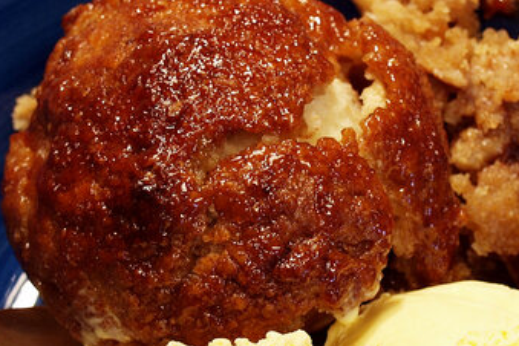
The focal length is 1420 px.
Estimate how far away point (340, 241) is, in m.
0.221
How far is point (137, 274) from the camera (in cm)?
22.2
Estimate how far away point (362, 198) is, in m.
0.222
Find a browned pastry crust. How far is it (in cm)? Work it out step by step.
Location: (222, 161)
Edge pixels: (6, 175), (443, 152)
Span in the image = sqrt((443 - 6)**2 + (175 - 152)**2) = 438 px
Actual span ~ 6.9 cm
Depth = focal length * actual span / span in the image = 1420 * 6.9 / 438 = 22.4 cm
